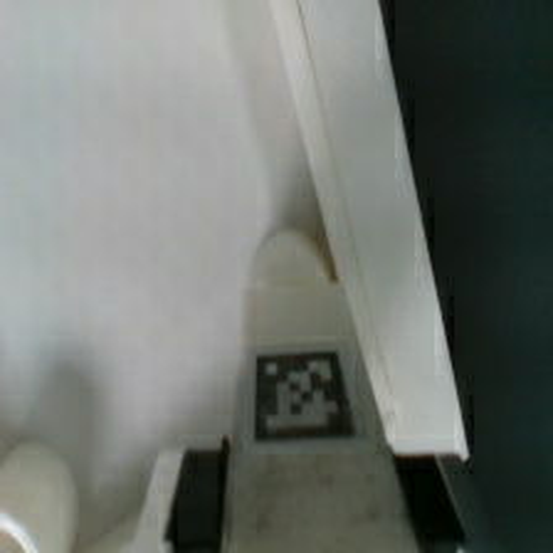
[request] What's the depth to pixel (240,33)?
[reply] ~135mm
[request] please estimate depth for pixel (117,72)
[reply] ~135mm
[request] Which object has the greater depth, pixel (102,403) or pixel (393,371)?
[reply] pixel (102,403)
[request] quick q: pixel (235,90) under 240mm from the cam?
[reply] yes
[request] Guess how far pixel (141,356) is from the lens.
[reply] ~153mm
